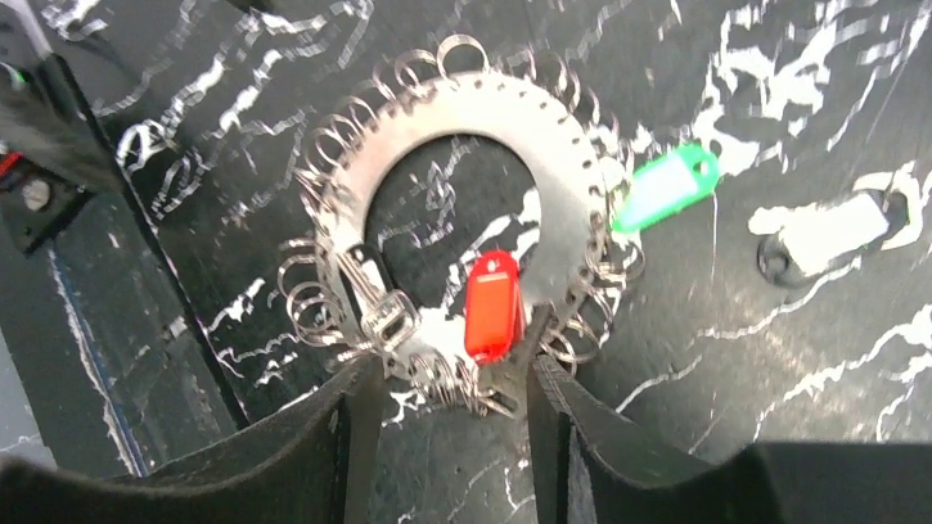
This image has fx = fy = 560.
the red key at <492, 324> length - 4.7 cm
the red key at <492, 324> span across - 2.3 cm
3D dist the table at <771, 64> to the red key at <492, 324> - 14.7 cm
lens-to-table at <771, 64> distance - 21.3 cm
